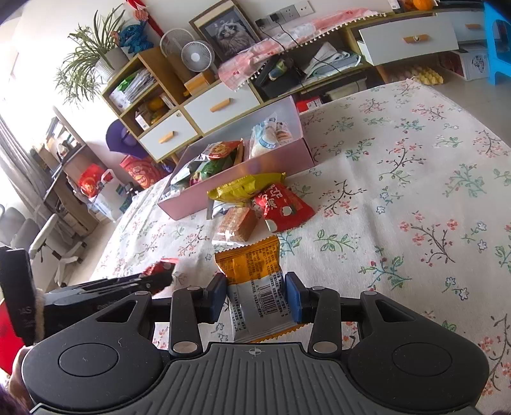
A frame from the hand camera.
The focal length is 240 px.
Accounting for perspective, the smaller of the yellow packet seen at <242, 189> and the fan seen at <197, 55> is the yellow packet.
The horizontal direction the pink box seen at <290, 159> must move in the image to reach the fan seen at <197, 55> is left.
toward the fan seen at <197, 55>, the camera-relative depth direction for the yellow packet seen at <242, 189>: farther
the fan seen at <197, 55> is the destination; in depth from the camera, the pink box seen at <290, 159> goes farther
